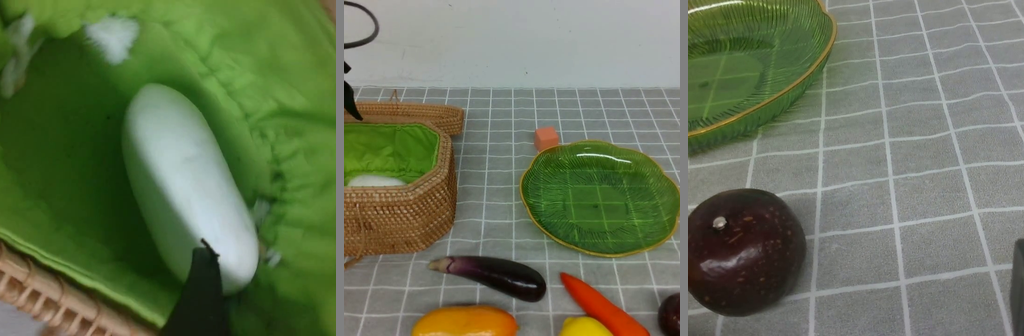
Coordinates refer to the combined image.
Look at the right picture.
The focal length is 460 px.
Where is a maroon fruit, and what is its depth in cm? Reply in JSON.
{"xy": [742, 249], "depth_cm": 22.2}
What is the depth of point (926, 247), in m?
0.269
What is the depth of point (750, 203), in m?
0.234
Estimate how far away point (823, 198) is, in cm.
30.6
